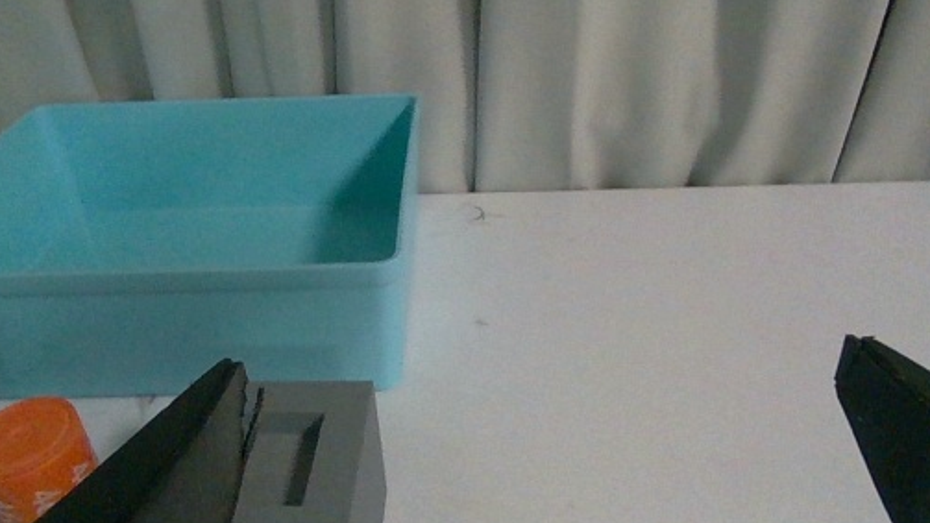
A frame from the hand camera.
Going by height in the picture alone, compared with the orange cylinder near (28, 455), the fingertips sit higher.
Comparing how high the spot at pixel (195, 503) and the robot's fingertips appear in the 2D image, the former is lower.
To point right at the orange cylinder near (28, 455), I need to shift 19.2 cm to the left and 18.3 cm down.
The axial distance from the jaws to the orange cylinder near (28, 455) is 14.1 cm.
